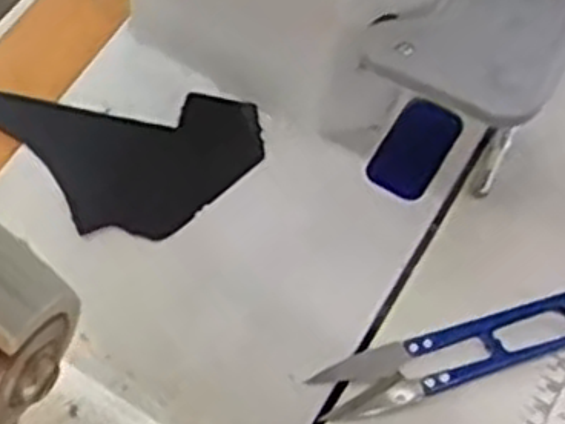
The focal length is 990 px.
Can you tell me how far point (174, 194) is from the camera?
45.2 cm

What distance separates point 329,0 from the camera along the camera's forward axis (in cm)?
39.0

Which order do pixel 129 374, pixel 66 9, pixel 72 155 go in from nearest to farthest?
pixel 129 374 < pixel 72 155 < pixel 66 9

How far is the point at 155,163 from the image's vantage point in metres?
0.458

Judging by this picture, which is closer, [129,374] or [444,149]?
[129,374]

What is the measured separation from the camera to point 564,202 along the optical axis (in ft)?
1.537

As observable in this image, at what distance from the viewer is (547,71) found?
382mm

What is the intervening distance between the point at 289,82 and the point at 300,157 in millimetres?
38

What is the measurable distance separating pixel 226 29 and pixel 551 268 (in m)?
0.179

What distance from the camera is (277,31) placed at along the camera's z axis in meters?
0.423

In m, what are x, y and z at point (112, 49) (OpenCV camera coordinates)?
(-0.085, -0.081, 0.487)

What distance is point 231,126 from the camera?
18.61 inches

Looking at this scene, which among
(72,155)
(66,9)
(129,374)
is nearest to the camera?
(129,374)

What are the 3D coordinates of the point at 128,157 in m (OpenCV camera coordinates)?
(-0.072, -0.025, 0.457)

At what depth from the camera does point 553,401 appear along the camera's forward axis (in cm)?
41.9

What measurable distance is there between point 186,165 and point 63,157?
2.27 inches

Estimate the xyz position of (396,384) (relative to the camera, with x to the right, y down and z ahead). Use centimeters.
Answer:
(4.6, 7.1, 42.1)

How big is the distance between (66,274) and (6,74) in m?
0.115

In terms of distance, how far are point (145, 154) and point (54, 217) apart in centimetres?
5.2

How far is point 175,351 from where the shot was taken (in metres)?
0.416

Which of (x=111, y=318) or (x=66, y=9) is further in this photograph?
(x=66, y=9)

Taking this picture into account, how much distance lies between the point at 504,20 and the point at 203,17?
0.418ft
